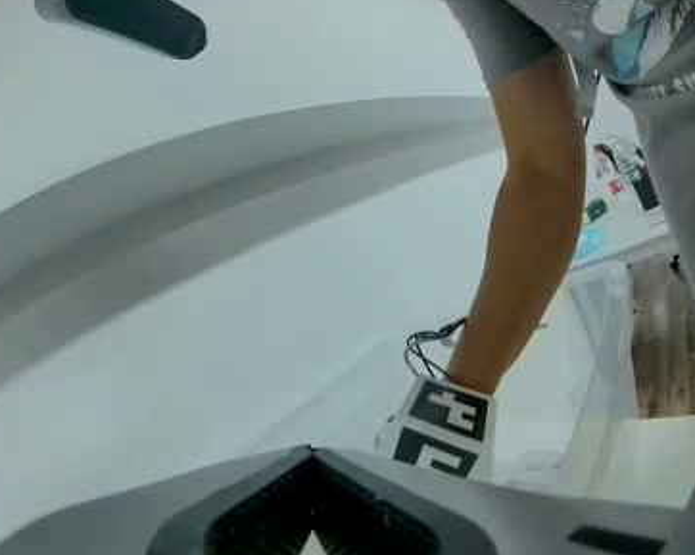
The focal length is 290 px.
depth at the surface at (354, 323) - 0.548 m
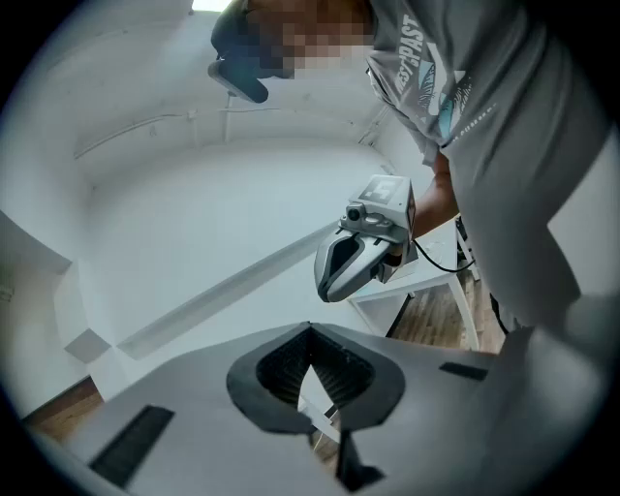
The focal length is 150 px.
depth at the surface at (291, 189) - 1.437 m
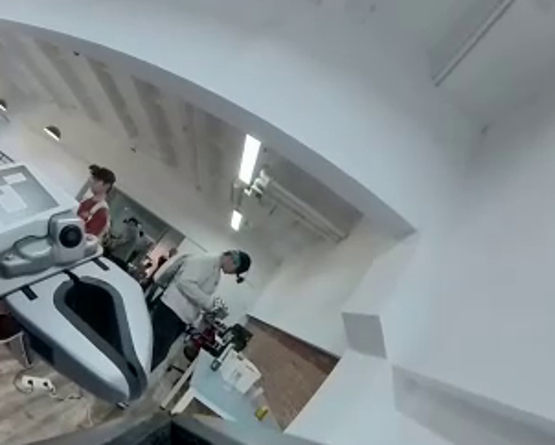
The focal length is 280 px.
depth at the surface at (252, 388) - 1.957 m
